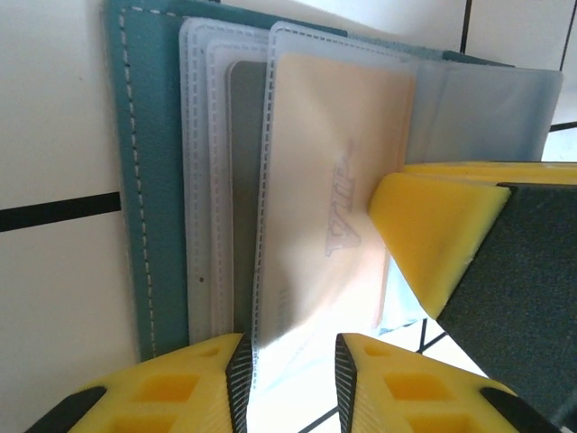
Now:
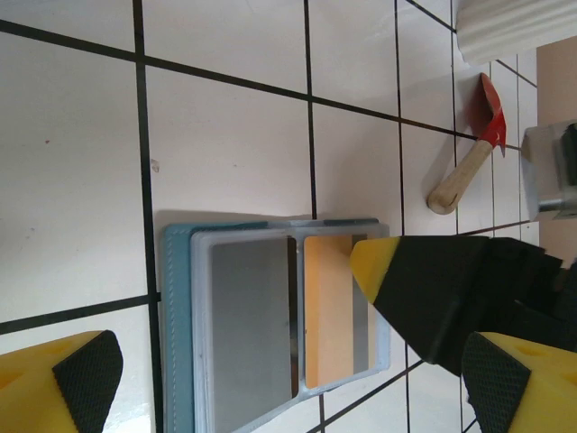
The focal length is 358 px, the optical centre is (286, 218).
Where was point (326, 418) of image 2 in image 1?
[424, 342]
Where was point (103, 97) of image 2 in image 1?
out of view
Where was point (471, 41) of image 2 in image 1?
out of view
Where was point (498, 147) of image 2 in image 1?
out of view
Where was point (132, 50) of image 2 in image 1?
out of view
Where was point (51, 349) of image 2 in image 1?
on the gripper
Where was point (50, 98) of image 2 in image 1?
out of view
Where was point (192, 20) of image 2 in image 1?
out of view
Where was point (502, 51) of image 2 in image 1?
out of view
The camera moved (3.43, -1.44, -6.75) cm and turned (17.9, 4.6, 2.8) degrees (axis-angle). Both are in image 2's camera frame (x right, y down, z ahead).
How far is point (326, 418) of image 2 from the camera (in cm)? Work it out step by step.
Match in image 1: (424, 342)
Lens distortion: small
Without the rotation = (424, 342) rotated by (-17.9, -4.6, -2.8) degrees = (422, 473)
Disparity in x = 422 - 326 = 96 px
Pixels from centre = 422 - 286 = 136 px
Depth = (focal length × move right - pixels from centre × move ahead) / disparity = (358 × 3.43 - 136 × (-6.75)) / 96 = (1227.94 - (-918)) / 96 = 2145.94 / 96 = 22.4 cm
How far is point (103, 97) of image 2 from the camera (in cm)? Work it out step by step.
Match in image 1: out of view, so can't triangulate
Depth by eye ≈ 13.7 cm
